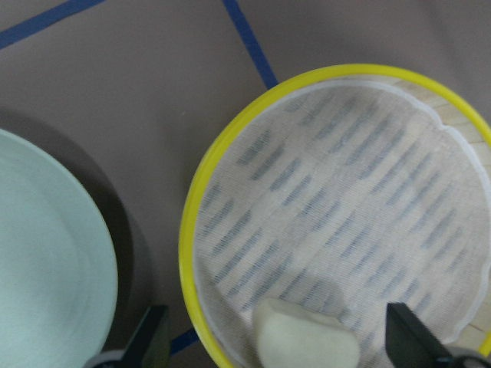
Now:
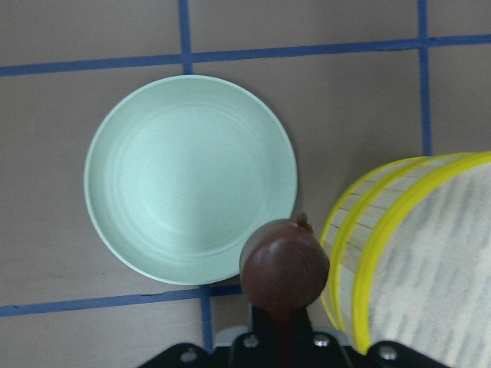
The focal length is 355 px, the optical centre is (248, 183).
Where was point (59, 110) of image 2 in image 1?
out of view
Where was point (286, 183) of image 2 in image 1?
[91, 223]
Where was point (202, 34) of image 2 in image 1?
out of view
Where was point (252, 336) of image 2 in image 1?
on the gripper
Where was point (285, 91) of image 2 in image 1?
[41, 90]
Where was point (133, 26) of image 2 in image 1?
out of view
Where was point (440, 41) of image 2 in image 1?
out of view
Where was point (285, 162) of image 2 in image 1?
[75, 195]
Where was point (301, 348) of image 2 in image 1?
on the gripper
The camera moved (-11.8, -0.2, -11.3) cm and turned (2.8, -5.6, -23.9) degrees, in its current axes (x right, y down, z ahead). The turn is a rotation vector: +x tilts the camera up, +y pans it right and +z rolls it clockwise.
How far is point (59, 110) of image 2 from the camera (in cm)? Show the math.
In image 1: out of view, so can't triangulate
Depth ≈ 35.3 cm
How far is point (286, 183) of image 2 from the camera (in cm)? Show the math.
In image 1: (91, 223)
Lens distortion: small
With the camera's turn undone = (91, 223) rotated by (-2.8, 5.6, 23.9) degrees = (124, 180)
Shift in x = 124 − 286 = -162 px
Pixels from centre = 124 − 248 = -124 px
Depth = (focal length × move right − pixels from centre × move ahead) / shift = (355 × (-11.8) − (-124) × (-11.3)) / (-162) = (-4189 − 1401.2) / (-162) = -5590.2 / (-162) = 34.5 cm
